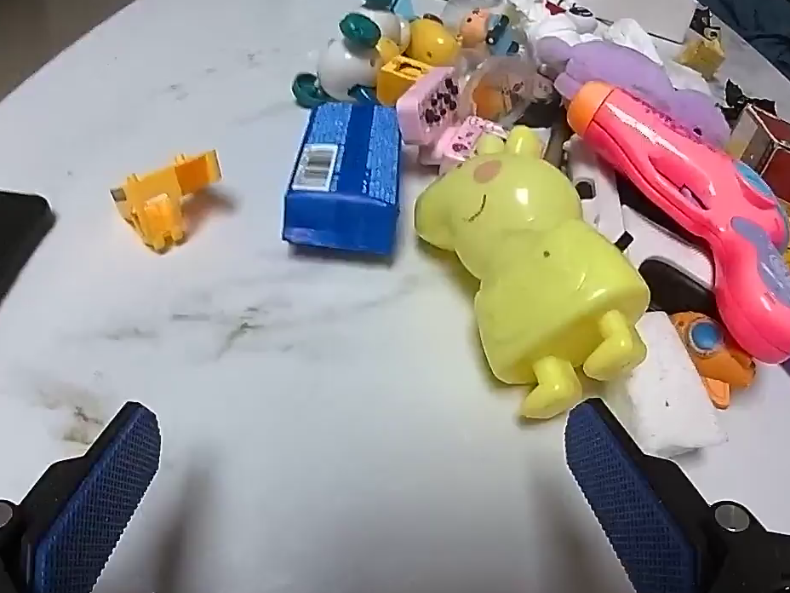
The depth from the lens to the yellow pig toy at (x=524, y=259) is 14 cm.
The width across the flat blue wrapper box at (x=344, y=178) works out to 4 cm.
